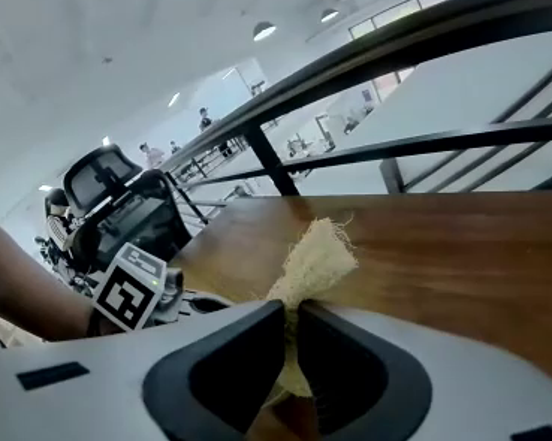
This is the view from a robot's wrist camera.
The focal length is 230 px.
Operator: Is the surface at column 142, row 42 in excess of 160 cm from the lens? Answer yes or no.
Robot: yes
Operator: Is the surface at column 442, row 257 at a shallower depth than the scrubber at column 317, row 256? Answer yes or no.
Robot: no
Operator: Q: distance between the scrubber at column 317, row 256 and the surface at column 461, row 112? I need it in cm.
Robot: It's about 197 cm.
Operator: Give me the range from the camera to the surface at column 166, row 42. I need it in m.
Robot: Estimated at 3.57 m.
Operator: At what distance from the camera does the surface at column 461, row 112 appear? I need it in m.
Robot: Approximately 1.27 m.
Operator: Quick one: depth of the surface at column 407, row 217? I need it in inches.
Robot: I'd say 14 in.
